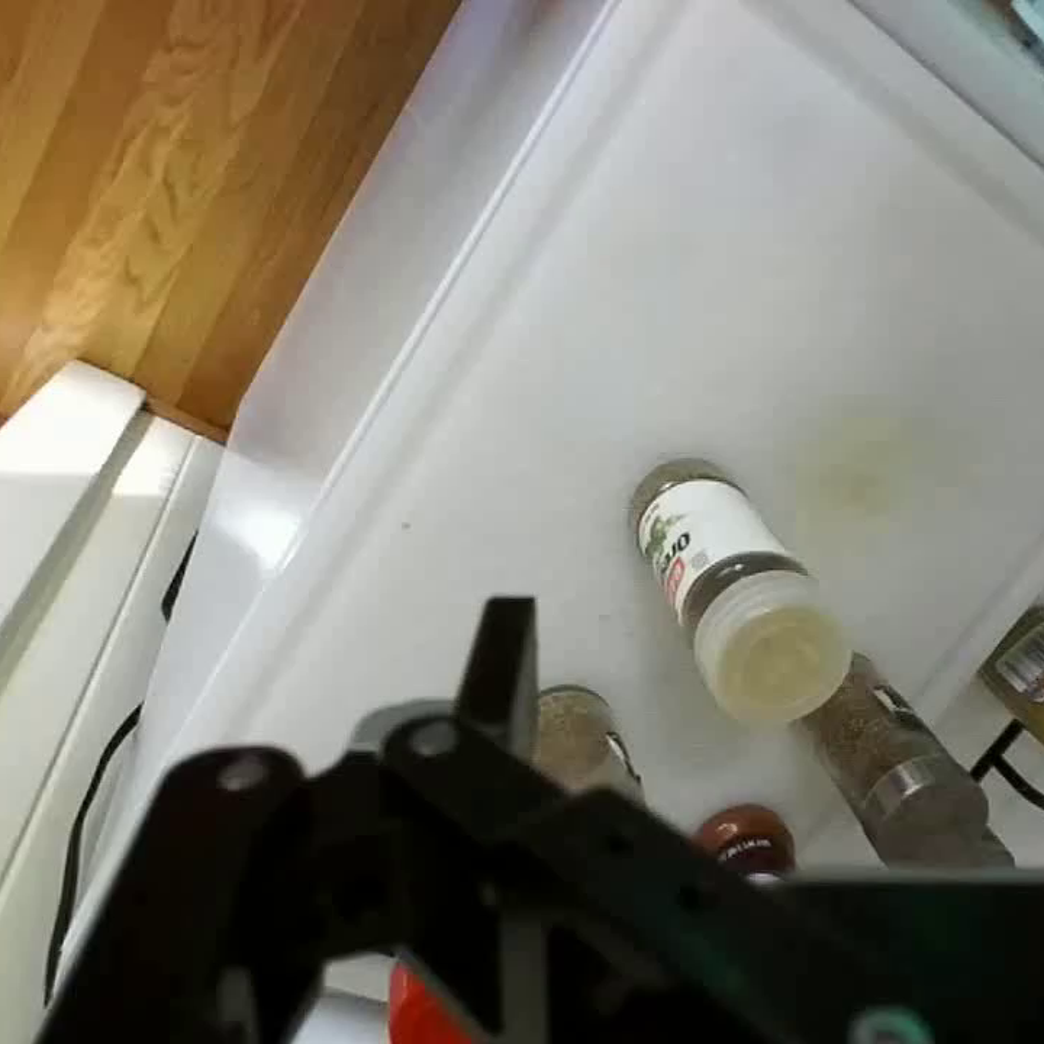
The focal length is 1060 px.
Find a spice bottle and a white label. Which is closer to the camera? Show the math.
Spice bottle: pixel (761, 628), depth ≈ 30.8 cm
White label: pixel (698, 527), depth ≈ 35.3 cm
Depths: 30.8 < 35.3
Closer: spice bottle
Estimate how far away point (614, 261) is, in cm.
36.9
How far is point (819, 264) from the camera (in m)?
0.39
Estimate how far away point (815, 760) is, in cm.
48.1
